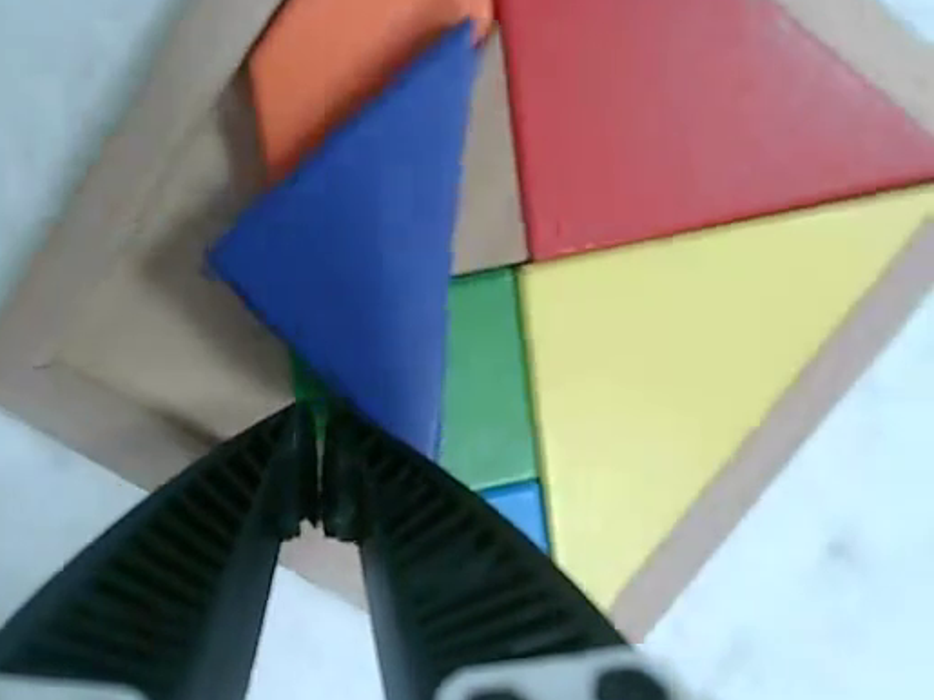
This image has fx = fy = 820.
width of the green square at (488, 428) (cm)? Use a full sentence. To grasp the green square at (488, 428), the gripper must open about 1.2cm.
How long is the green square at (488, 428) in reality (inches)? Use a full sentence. The longest side of the green square at (488, 428) is approximately 1.3in.
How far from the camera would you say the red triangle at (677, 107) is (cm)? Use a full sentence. The red triangle at (677, 107) has a depth from the camera of 11.9cm.
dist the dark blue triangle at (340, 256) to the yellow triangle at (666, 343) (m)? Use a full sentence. The distance of the dark blue triangle at (340, 256) from the yellow triangle at (666, 343) is about 0.052m.
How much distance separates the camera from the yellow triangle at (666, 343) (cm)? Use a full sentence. The distance between the lens and the yellow triangle at (666, 343) is 12.6cm.
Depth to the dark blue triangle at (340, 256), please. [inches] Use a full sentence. The dark blue triangle at (340, 256) appears at a camera distance of 4.5in.
